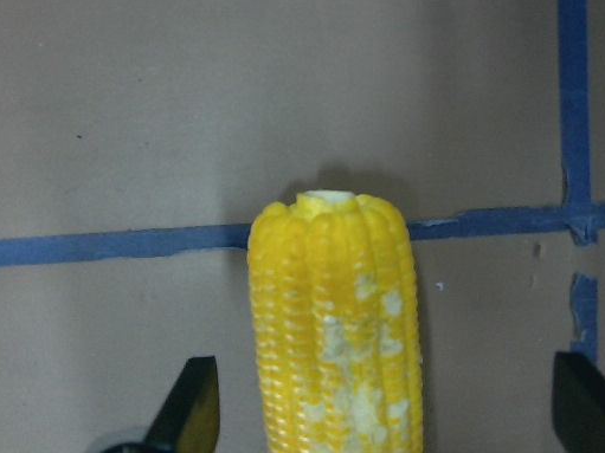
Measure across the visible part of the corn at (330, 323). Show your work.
Physical size ≈ 4.9 cm
Opposite edges: (255, 327), (417, 319)
Size in the image = sqrt((417 - 255)^2 + (327 - 319)^2) = 162 px
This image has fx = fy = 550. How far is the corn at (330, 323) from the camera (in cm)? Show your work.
Distance = focal length * physical size / size in the image = 550 * 4.9 / 162 = 16.6 cm
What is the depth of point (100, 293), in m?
0.199
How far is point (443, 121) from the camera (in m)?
0.191
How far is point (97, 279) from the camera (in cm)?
19.9
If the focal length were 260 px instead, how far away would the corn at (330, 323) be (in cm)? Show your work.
Distance = focal length * physical size / size in the image = 260 * 4.9 / 162 = 7.9 cm
